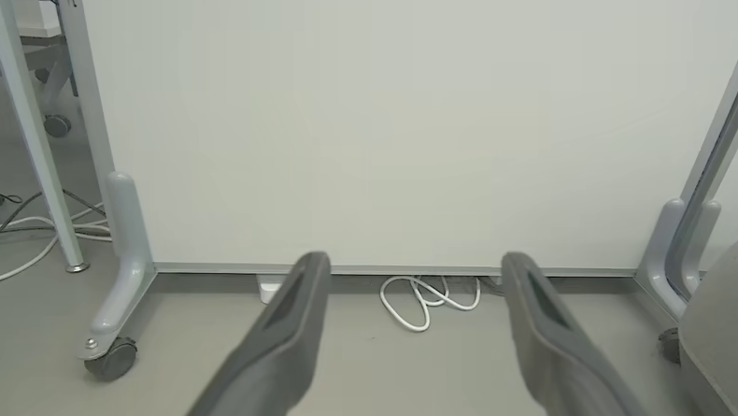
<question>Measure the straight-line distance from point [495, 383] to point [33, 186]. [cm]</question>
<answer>119.3 cm</answer>
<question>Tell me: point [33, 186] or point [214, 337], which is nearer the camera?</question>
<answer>point [214, 337]</answer>
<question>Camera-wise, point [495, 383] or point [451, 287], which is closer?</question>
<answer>point [495, 383]</answer>
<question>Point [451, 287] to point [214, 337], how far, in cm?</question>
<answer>44.9 cm</answer>
